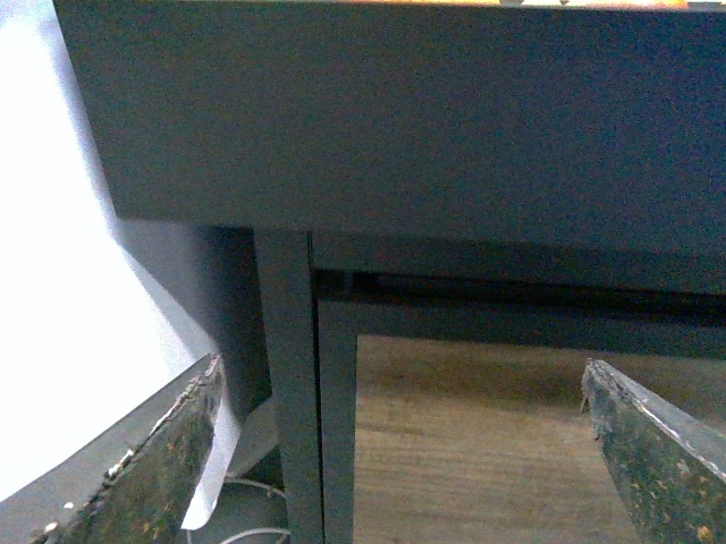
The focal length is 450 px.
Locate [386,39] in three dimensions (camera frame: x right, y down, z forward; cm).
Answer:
(0.9, -9.1, 17.2)

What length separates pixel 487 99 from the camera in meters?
0.181

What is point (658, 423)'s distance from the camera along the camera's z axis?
77mm

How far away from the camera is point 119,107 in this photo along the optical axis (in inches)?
7.71

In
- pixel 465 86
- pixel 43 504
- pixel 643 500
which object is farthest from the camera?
pixel 465 86

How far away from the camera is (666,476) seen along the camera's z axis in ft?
0.250

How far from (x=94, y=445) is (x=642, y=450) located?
0.093 m

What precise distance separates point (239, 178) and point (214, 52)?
5.2 cm

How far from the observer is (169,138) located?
0.655 feet

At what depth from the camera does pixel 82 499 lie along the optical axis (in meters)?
0.061

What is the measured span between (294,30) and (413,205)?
8.6 centimetres

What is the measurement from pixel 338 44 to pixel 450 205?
0.081 m

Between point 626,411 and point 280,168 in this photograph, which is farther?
point 280,168

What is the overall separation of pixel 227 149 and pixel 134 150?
0.045m

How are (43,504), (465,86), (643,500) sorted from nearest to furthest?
(43,504) < (643,500) < (465,86)

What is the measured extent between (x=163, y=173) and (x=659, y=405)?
20.7cm

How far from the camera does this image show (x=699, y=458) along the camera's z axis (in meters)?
0.069

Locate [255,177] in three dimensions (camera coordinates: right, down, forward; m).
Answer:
(-0.048, -0.045, 0.204)

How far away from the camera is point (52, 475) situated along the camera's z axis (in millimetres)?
64

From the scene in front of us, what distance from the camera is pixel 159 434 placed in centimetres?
7.5

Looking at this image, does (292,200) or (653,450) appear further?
(292,200)

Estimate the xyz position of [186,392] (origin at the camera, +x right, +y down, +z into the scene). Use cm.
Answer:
(-3.3, 2.2, 8.4)
